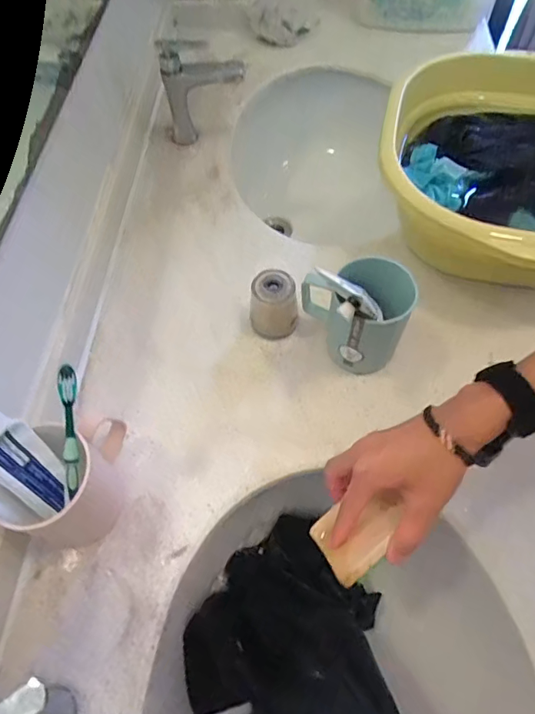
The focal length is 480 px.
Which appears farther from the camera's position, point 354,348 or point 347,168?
point 347,168

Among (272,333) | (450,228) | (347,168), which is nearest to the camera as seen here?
(450,228)

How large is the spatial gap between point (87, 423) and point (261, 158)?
0.577m

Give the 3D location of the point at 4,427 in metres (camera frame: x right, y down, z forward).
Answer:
(-0.205, 0.055, 0.372)

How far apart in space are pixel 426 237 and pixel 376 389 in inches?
6.90

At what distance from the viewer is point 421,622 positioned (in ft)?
1.719

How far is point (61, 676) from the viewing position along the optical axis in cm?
39.7

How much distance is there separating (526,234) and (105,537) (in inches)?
19.41

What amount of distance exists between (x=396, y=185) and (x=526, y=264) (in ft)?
0.497

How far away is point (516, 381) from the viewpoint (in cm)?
35.1

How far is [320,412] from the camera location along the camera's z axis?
20.10 inches

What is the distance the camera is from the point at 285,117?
2.698ft

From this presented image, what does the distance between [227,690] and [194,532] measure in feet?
0.519

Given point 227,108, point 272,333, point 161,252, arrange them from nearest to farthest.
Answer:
point 272,333 → point 161,252 → point 227,108

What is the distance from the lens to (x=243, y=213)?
25.95 inches

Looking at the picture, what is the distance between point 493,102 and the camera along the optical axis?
2.120 feet

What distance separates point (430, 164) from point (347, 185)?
310mm

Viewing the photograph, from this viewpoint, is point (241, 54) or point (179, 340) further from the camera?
point (241, 54)

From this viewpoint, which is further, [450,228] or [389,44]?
[389,44]

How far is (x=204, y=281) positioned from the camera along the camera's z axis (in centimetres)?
62.0

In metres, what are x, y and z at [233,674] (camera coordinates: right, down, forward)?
(-0.033, 0.304, 0.456)

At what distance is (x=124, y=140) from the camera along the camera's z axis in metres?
0.679

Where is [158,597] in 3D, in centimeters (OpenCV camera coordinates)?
(-9.7, 21.4, 42.5)
